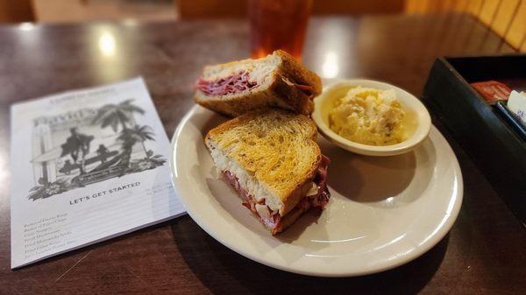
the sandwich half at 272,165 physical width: 0.105 m
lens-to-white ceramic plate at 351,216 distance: 0.424 m
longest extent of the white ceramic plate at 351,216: 0.232 m
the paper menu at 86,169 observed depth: 0.480 m
